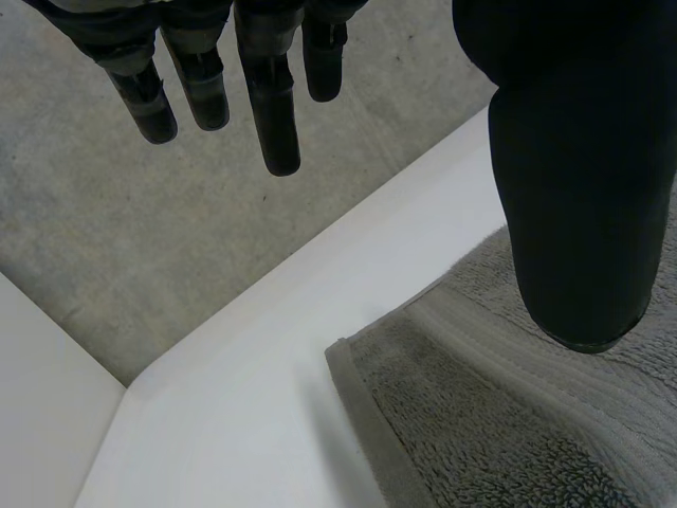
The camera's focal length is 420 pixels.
**Question:** distance camera the spot at (182, 236)
**Answer:** 640 millimetres

**Question:** how far is the spot at (182, 236) from the spot at (232, 364) in real life
**Answer:** 274 millimetres

**Question:** So which is further, the spot at (232, 364) or the spot at (229, 152)?
**Answer:** The spot at (229, 152)

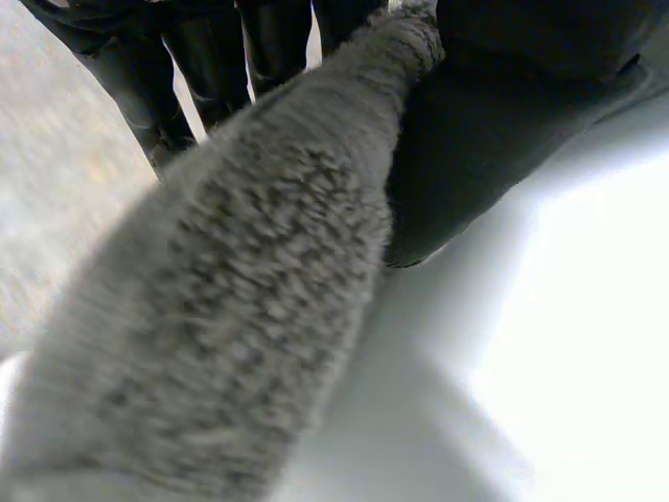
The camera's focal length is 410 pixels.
**Question:** distance camera the spot at (14, 234)
**Answer:** 518 millimetres

**Question:** how far is the spot at (84, 241) from the spot at (14, 122) in real life
**Answer:** 160 millimetres

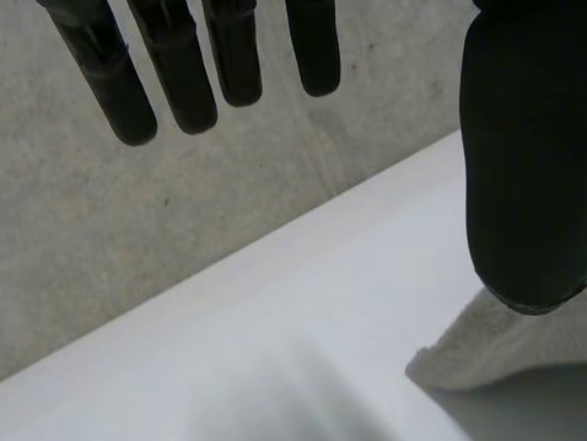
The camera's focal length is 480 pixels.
**Question:** distance camera the spot at (243, 297)
**Answer:** 487 millimetres

**Question:** how far is the spot at (414, 322) from the spot at (139, 263) in real life
**Answer:** 399 millimetres

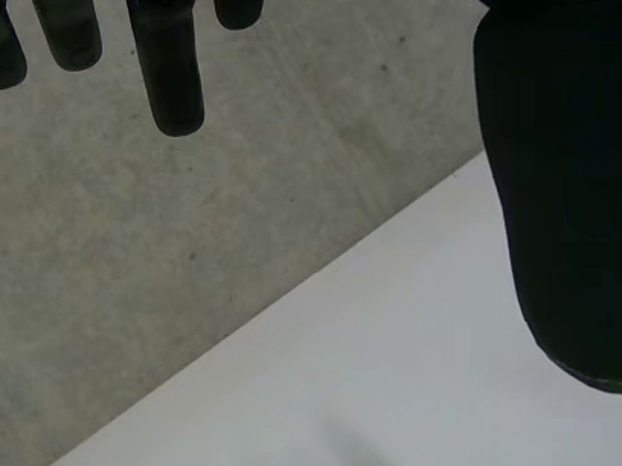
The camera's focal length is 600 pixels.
**Question:** distance camera the spot at (86, 273)
**Answer:** 633 millimetres

**Question:** how far is the spot at (122, 191) from the spot at (115, 209) in real life
**Answer:** 22 millimetres

